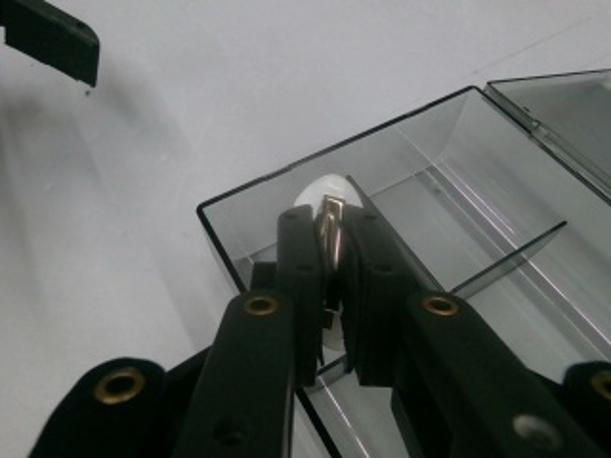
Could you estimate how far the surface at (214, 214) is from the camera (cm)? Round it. 14 cm or so.
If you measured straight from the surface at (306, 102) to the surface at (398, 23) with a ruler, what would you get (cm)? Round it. I get 9 cm.
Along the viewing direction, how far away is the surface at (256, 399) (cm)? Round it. The depth is 5 cm.
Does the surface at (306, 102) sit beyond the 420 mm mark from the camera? no
